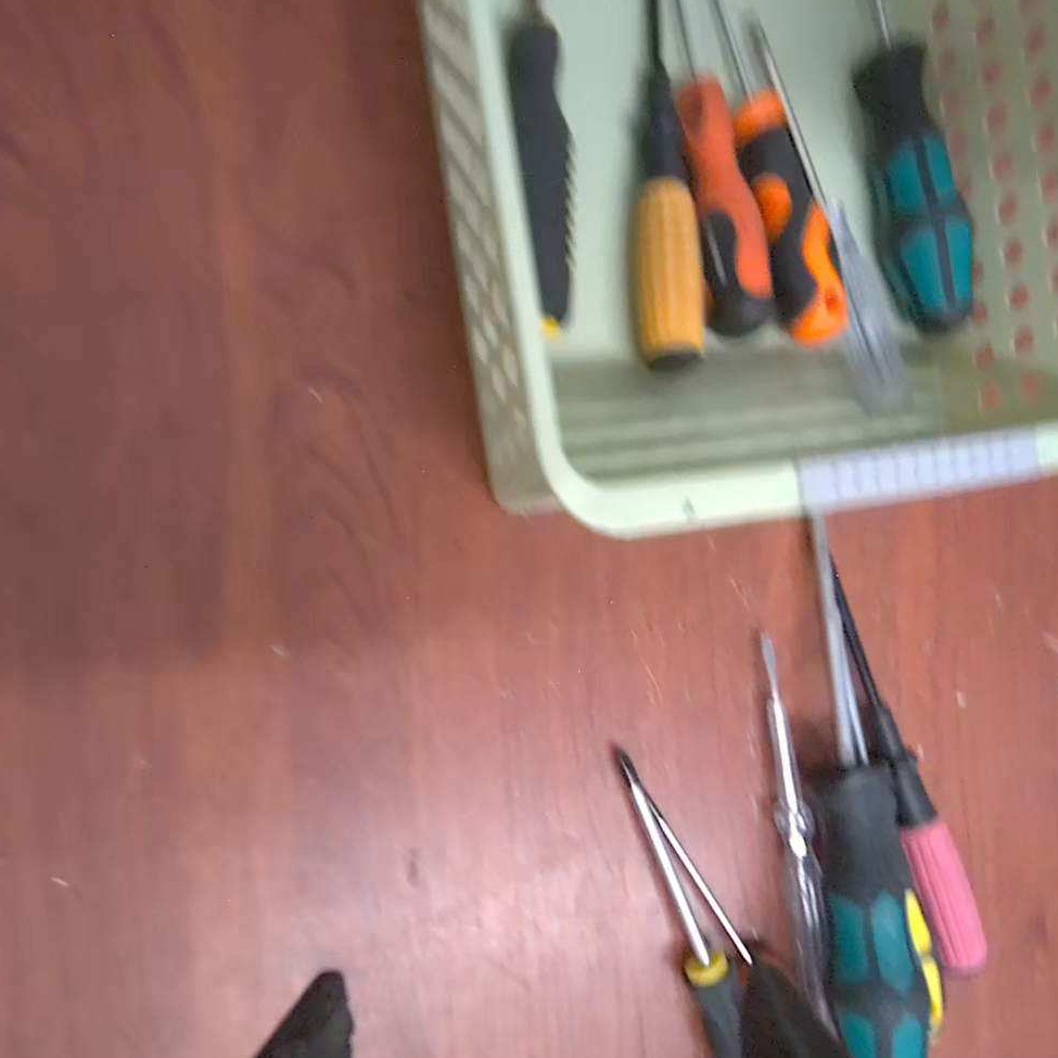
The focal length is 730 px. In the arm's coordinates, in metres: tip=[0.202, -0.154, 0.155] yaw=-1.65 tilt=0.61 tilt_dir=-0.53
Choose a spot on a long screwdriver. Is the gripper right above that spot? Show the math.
Long screwdriver: at (536, 41)
Going straight down, the gripper lands at: (410, 788)
Gap right in the picture ≈ 0.035 m
Gap up in the picture ≈ 0.228 m
Picture right, in the arm's axes = (cos(yaw), sin(yaw)) = (cos(-1.65), sin(-1.65)) = (-0.079, -0.997)
Picture up, in the arm's axes = (-sin(yaw), cos(yaw)) = (0.997, -0.079)
Move = gap right * picture right + gap up * picture up = 0.035 * (-0.079, -0.997) + 0.228 * (0.997, -0.079) = (0.225, -0.053) m
Target = tip + move = (0.202, -0.154) + (0.225, -0.053) = (0.427, -0.207) m
Length of the move = sqrt(0.225^2 + (-0.053)^2) = 0.231 m
Lined up (within 0.02 m)? 0.231 >= 0.02, so no
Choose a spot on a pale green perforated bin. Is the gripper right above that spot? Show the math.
Pale green perforated bin: at (1057, 390)
Going straight down, the gripper lands at: (410, 788)
Gap right in the picture ≈ 0.217 m
Gap up in the picture ≈ 0.126 m
Picture right, in the arm's axes = (cos(yaw), sin(yaw)) = (cos(-1.65), sin(-1.65)) = (-0.079, -0.997)
Picture up, in the arm's axes = (-sin(yaw), cos(yaw)) = (0.997, -0.079)
Move = gap right * picture right + gap up * picture up = 0.217 * (-0.079, -0.997) + 0.126 * (0.997, -0.079) = (0.108, -0.226) m
Target = tip + move = (0.202, -0.154) + (0.108, -0.226) = (0.310, -0.380) m
Length of the move = sqrt(0.108^2 + (-0.226)^2) = 0.250 m
Lined up (within 0.02 m)? 0.250 >= 0.02, so no
